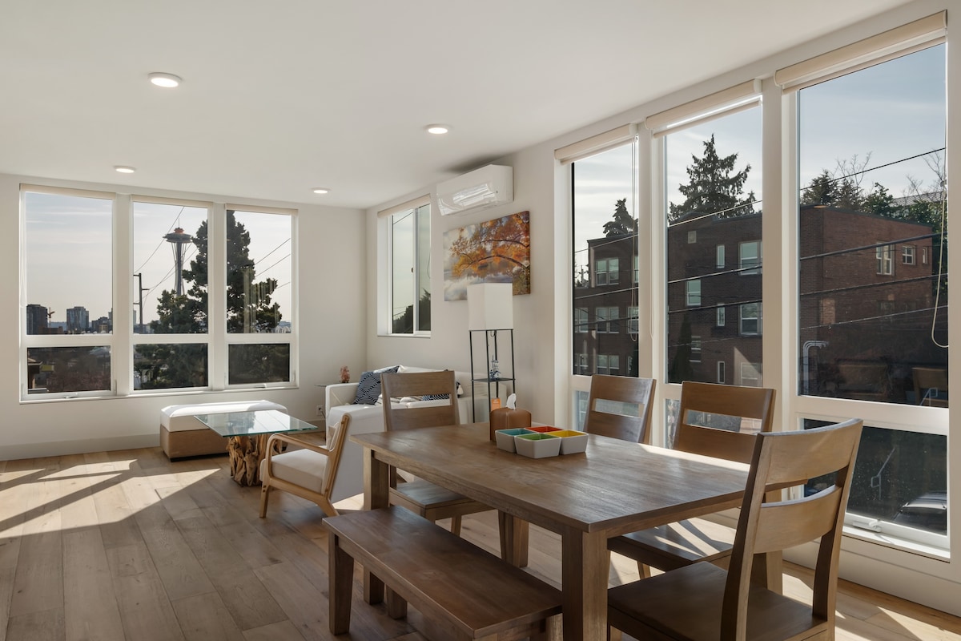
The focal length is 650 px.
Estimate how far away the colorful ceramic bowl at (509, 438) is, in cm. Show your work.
Opposite edges: (495, 434), (534, 432)
Real size ≈ 14.4 cm
Size in pixels = √((534 − 495)² + (434 − 432)²) = 39 px
Depth = focal length × real size / size in pixels = 650 × 14.4 / 39 = 240.0 cm
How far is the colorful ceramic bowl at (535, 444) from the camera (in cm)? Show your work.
Opposite edges: (514, 446), (561, 446)
Real size ≈ 16.0 cm
Size in pixels = 561 − 514 = 47 px
Depth = focal length × real size / size in pixels = 650 × 16.0 / 47 = 221.3 cm
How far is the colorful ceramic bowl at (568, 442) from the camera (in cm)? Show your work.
Opposite edges: (548, 434), (587, 434)
Real size ≈ 13.9 cm
Size in pixels = 587 − 548 = 39 px
Depth = focal length × real size / size in pixels = 650 × 13.9 / 39 = 231.7 cm
